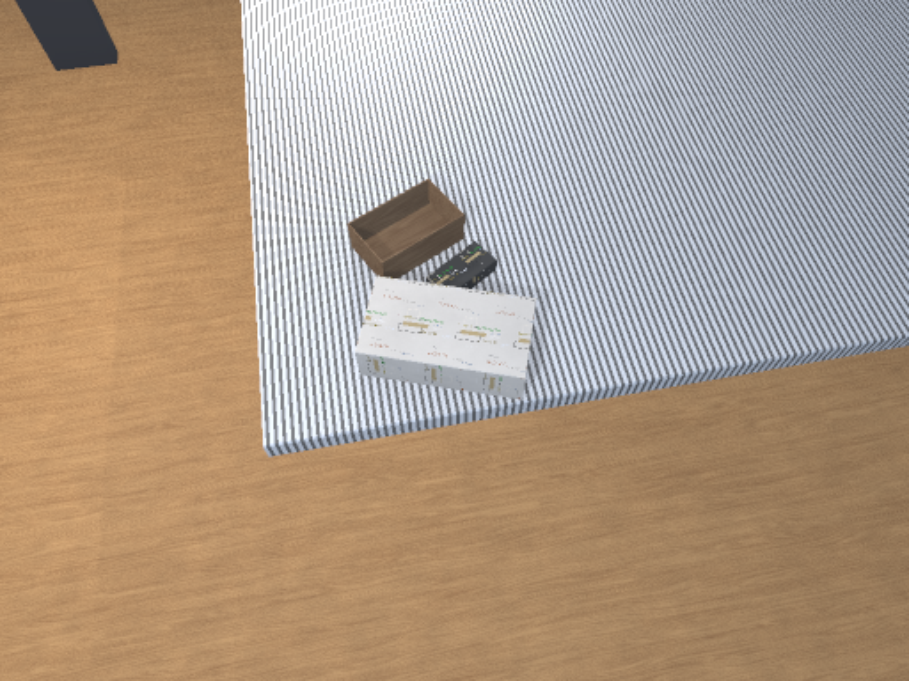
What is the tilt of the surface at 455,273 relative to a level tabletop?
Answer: 0 degrees
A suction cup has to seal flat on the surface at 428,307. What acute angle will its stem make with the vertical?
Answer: 0 degrees
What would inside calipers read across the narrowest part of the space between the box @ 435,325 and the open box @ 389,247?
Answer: 2 centimeters
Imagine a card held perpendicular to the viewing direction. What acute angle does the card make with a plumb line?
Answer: 59 degrees
